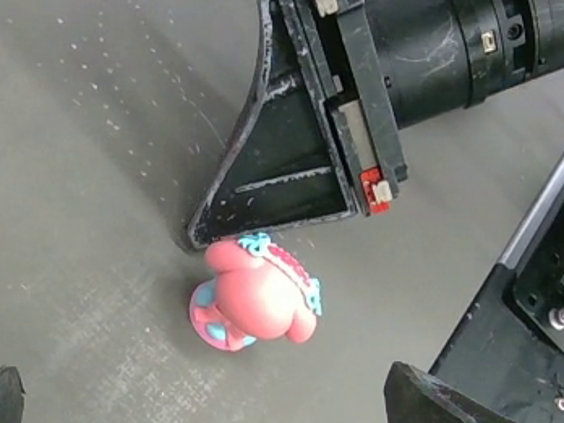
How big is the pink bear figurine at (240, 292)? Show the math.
True size: about 6.1 cm
Opposite edges: (191, 299), (318, 283)
Apparent size = sqrt((318 - 191)^2 + (299 - 283)^2) = 128 px
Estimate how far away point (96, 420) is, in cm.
27.7
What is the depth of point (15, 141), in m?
0.296
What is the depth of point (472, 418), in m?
0.106
